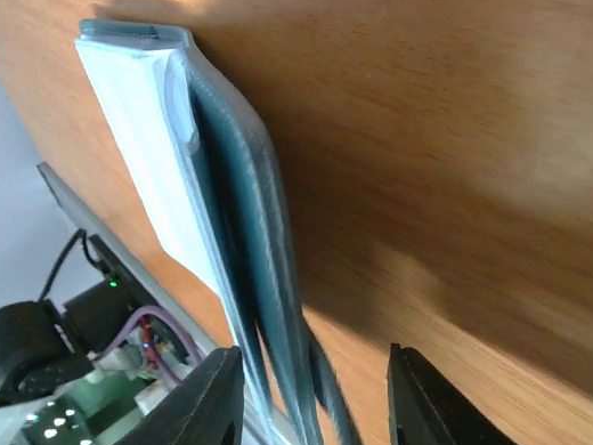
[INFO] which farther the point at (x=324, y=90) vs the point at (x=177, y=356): The point at (x=177, y=356)
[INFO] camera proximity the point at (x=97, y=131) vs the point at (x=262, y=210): The point at (x=262, y=210)
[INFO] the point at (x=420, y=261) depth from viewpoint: 9.7cm
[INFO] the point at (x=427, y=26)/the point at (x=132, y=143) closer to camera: The point at (x=427, y=26)
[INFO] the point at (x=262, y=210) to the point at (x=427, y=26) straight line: 4.3cm
